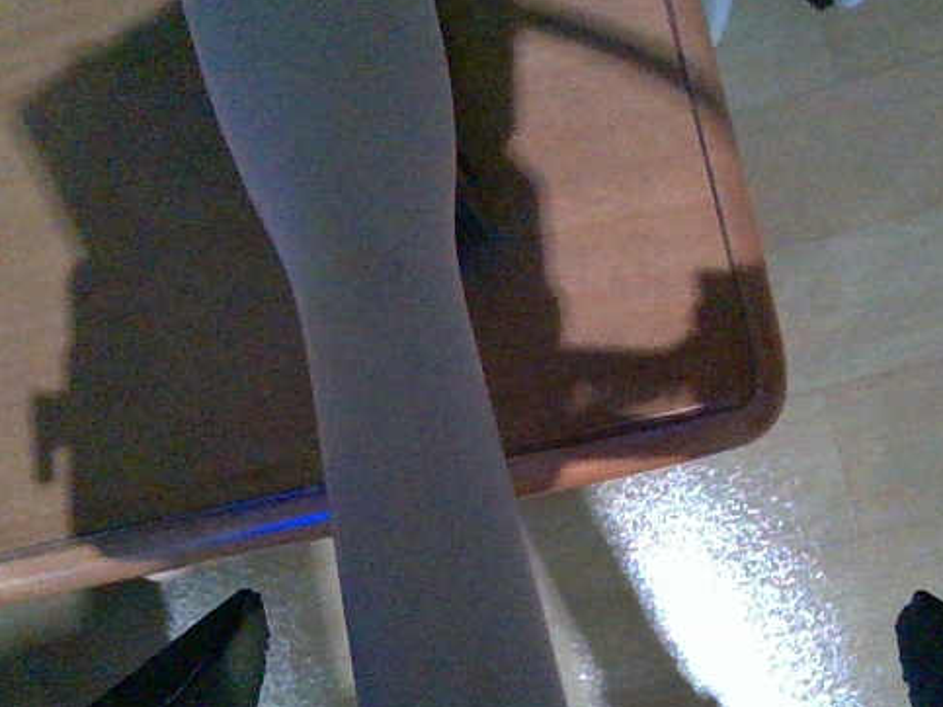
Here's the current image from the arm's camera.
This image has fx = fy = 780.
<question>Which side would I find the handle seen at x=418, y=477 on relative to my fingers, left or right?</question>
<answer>left</answer>
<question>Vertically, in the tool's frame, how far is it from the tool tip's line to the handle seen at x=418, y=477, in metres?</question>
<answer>up by 0.012</answer>
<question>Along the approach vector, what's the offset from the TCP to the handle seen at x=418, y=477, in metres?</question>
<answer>0.015</answer>
